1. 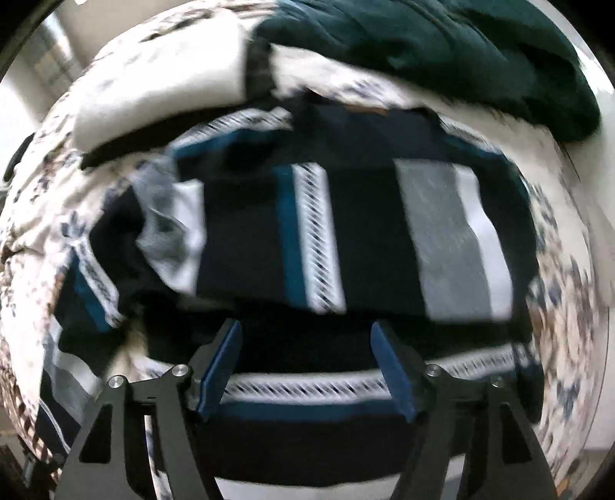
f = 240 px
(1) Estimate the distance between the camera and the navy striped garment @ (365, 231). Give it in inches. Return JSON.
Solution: {"result_in": 7.8}
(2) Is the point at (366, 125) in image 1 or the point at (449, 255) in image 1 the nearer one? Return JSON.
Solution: {"result": "point at (449, 255) in image 1"}
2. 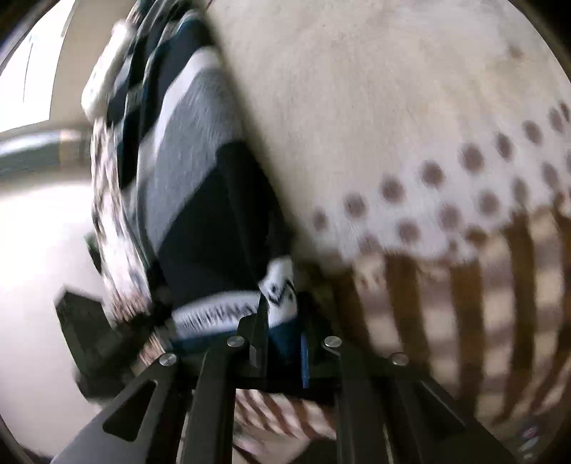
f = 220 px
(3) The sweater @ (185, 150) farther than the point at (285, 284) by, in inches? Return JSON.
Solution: {"result_in": 1.8}
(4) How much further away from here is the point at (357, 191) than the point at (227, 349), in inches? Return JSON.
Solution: {"result_in": 1.0}
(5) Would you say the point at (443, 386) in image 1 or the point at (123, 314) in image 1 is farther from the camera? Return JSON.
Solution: {"result": "point at (123, 314) in image 1"}
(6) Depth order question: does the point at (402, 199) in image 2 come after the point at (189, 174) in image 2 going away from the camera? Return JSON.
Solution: {"result": false}
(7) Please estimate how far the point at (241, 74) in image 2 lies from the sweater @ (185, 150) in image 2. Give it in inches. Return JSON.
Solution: {"result_in": 2.8}
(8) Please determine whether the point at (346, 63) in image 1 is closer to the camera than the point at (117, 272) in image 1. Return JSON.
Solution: {"result": false}
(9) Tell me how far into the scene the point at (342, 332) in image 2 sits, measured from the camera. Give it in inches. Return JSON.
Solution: {"result_in": 4.6}
